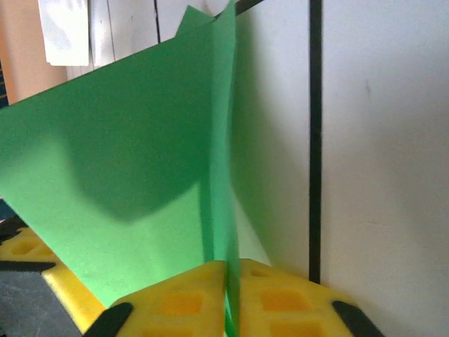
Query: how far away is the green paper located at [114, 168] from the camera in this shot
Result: ~9.2 cm.
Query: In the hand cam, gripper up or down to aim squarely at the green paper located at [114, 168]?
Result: Up.
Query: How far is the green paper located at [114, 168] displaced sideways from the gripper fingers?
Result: Left 3.8 cm.
